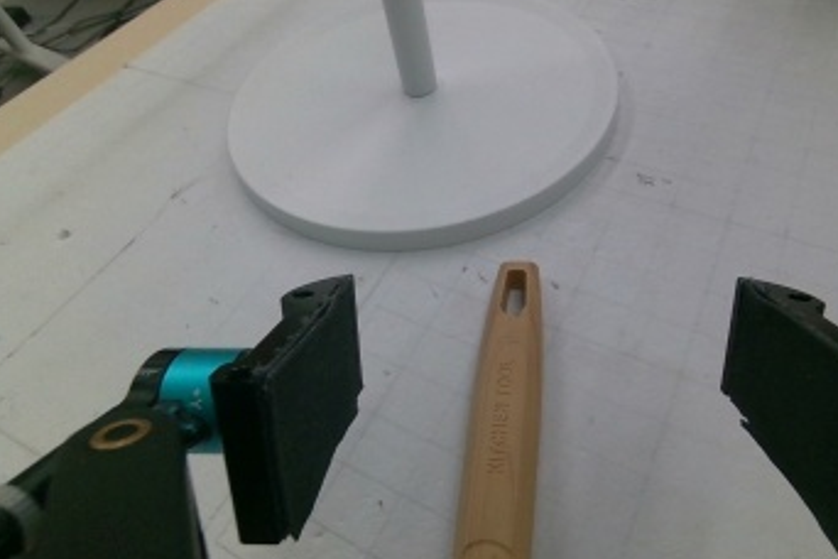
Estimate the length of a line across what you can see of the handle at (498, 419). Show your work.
Actual size ≈ 2.2 cm
Endpoints: (471, 418), (540, 423)
Apparent size = √((540 - 471)² + (423 - 418)²) = 69 px
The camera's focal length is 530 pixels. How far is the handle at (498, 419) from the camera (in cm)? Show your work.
Distance from the camera = focal length · actual size / apparent size = 530 · 2.2 / 69 = 16.9 cm
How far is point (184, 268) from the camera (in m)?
0.243
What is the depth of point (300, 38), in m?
0.332
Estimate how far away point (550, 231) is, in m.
0.238
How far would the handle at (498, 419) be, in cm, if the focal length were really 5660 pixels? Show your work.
Distance from the camera = focal length · actual size / apparent size = 5660 · 2.2 / 69 = 180.5 cm
